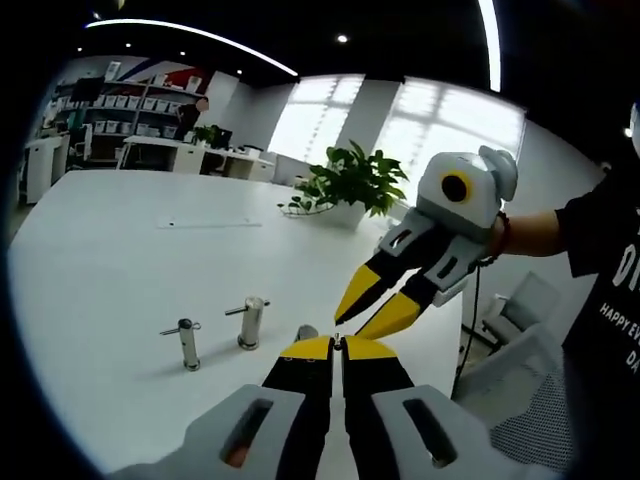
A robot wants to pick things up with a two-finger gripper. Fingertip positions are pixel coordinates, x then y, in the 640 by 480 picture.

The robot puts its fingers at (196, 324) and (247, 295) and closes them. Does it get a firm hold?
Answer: No

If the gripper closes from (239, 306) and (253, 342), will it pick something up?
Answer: Yes

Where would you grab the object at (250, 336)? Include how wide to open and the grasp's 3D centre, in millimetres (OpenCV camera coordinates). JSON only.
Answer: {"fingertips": [[214, 327], [274, 321]], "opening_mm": 69, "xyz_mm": [-91, 85, 197]}

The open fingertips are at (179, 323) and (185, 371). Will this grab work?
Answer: Yes

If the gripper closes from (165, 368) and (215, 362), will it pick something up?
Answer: No

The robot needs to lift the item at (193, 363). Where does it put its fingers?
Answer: [[159, 365], [213, 327]]

